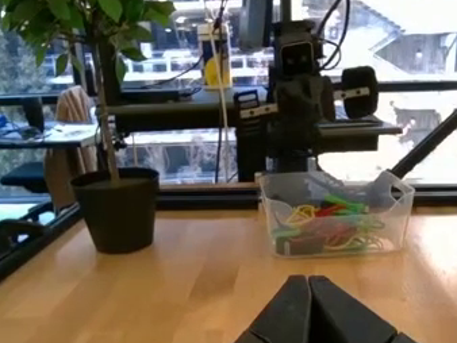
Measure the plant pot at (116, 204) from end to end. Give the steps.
Actual size: about 9.6 cm
Edges: (82, 216), (155, 206)
Size in pixels = sqrt((155 - 82)^2 + (216 - 206)^2) = 74 px
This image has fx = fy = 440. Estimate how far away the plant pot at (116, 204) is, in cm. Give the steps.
Distance = focal length * actual size / size in pixels = 440 * 9.6 / 74 = 57.1 cm
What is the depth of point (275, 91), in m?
0.575
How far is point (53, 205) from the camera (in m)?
3.008
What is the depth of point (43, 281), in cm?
53.4
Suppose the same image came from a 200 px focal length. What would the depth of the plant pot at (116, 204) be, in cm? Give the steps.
Distance = focal length * actual size / size in pixels = 200 * 9.6 / 74 = 25.9 cm
